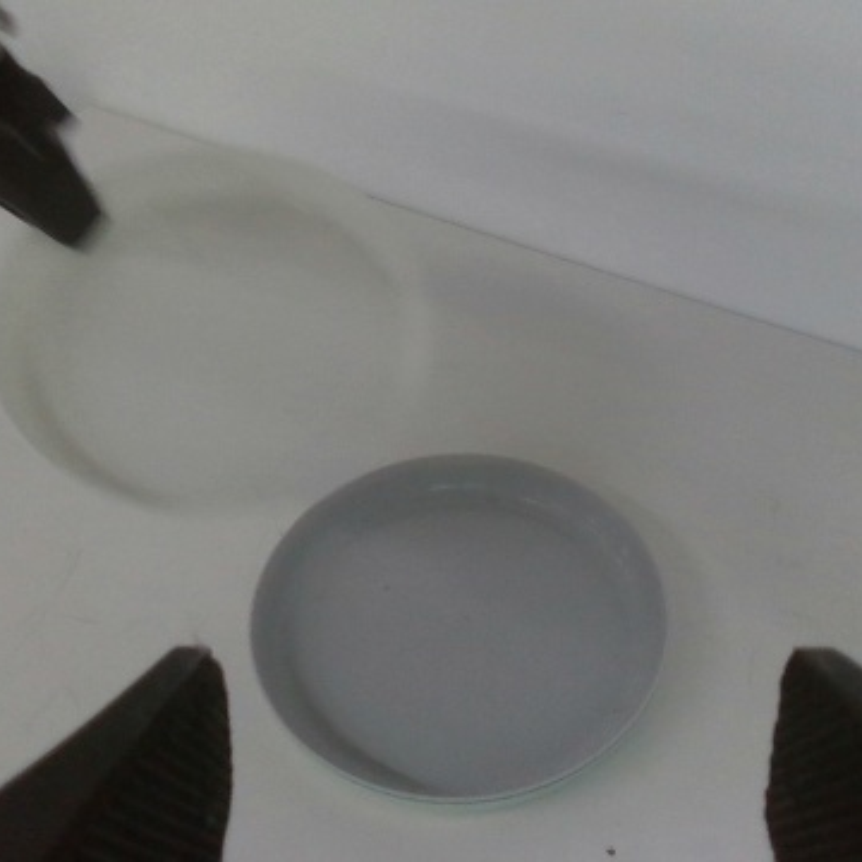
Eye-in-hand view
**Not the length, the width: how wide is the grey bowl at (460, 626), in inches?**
7 inches

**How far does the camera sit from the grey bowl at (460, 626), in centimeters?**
51 centimeters

